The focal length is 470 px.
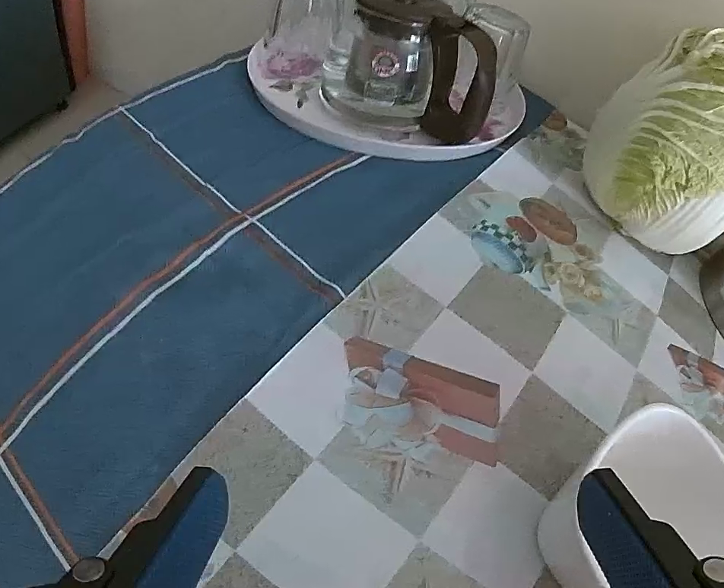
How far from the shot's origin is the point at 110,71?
1.066 meters

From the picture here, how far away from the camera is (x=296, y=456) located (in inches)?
8.74

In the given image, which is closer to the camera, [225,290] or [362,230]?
[225,290]

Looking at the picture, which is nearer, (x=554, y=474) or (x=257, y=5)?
(x=554, y=474)

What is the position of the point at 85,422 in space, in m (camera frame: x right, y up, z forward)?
(-0.151, -0.064, 0.213)

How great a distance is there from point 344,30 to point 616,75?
29.1cm

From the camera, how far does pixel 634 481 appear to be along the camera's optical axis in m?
0.220

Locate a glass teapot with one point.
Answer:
[395,59]

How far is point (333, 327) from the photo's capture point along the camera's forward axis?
10.51 inches

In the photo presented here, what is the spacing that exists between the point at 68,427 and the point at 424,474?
196mm

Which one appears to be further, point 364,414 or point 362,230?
point 362,230

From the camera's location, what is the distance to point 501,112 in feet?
1.368

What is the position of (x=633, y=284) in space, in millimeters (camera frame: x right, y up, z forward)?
(218, 13, 332)

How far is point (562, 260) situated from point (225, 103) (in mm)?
313

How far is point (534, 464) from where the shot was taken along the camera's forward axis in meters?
0.236

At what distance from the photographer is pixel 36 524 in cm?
17.6

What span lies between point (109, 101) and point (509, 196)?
3.951 feet

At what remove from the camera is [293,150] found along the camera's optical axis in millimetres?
353

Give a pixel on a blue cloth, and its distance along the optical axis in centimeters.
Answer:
(98, 310), 25.1 centimeters
